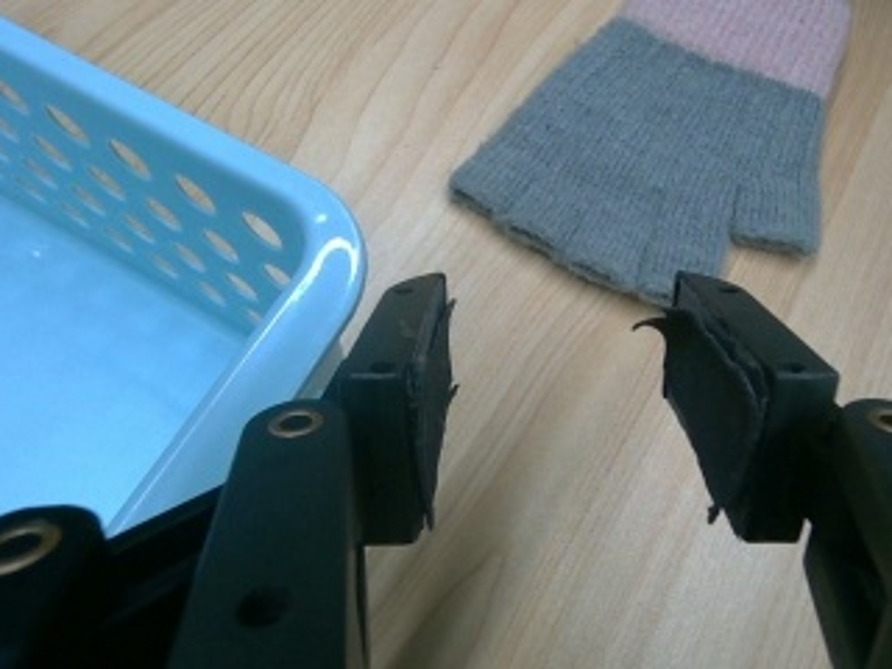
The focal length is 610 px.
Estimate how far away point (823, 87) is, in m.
0.235
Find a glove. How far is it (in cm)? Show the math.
Location: (650, 168)
Edge pixels: (475, 153), (820, 153)
Size in the image = 820 - 475 = 345 px
Real size ≈ 12.6 cm
Depth = focal length * real size / size in the image = 610 * 12.6 / 345 = 22.3 cm
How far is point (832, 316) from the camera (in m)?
0.193
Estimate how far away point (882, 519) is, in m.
0.060
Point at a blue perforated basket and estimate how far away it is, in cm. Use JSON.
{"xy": [204, 210], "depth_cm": 11.2}
